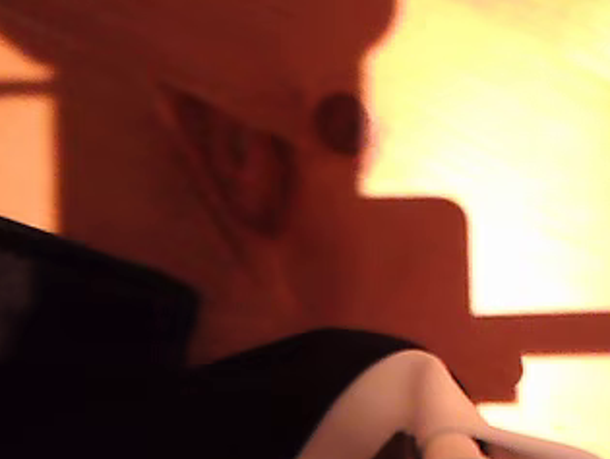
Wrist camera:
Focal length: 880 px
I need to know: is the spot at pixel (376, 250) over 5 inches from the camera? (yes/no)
Yes
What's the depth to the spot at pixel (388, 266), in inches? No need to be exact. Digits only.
9
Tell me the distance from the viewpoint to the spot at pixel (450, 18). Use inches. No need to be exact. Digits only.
9
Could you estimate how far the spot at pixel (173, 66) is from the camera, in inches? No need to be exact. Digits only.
9
